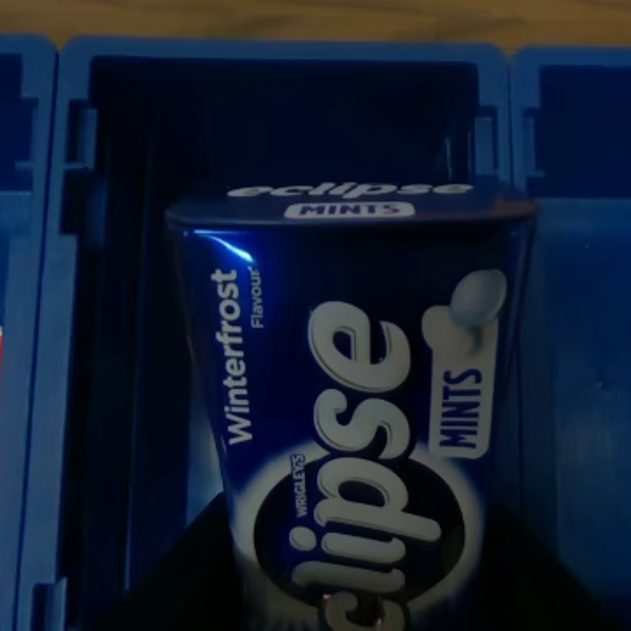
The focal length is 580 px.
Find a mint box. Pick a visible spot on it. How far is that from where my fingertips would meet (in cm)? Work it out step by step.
Where the fingertips would meet: at (377, 497), depth ~ 9.9 cm
Mint box: at (351, 439), depth ~ 6.6 cm
Forward = object depth - fingertip depth = 6.6 - 9.9 = -3.3 cm
Right of the fingertips ~ -0.3 cm
Down from the fingertips ~ -1.7 cm
Total distance = sqrt(forward**2 + right**2 + down**2) = sqrt((-3.3)**2 + (-0.3)**2 + (-1.7)**2) = 3.7 cm
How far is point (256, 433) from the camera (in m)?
0.067
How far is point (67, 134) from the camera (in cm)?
12.4
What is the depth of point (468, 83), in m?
0.136
